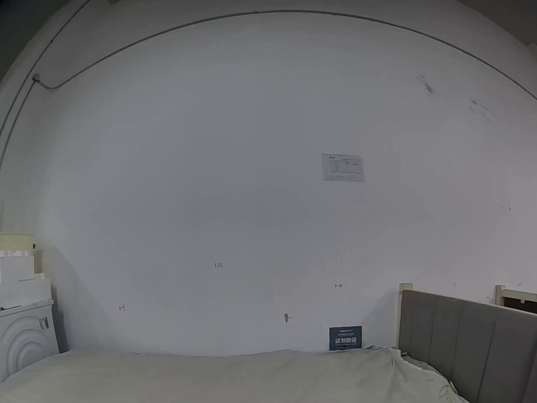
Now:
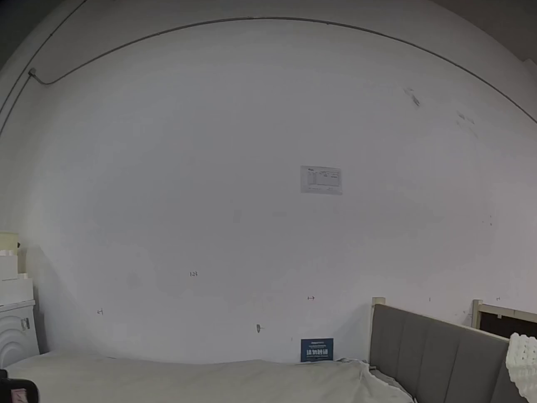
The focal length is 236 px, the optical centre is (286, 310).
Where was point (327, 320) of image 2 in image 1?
[354, 308]
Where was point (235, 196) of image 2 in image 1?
[257, 186]
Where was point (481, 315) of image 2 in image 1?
[505, 300]
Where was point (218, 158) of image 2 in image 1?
[237, 149]
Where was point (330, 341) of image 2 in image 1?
[359, 329]
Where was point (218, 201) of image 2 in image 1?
[240, 192]
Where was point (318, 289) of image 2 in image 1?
[345, 276]
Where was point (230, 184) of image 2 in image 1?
[251, 174]
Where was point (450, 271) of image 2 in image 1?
[472, 256]
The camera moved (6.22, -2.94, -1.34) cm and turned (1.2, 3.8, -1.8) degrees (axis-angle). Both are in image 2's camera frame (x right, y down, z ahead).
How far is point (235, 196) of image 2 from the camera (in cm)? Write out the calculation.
In image 1: (257, 186)
Lens distortion: too large to triangulate
Depth by eye ≈ 112.4 cm
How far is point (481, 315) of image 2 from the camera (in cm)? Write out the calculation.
In image 1: (505, 300)
Lens distortion: too large to triangulate
Depth by eye ≈ 126.4 cm
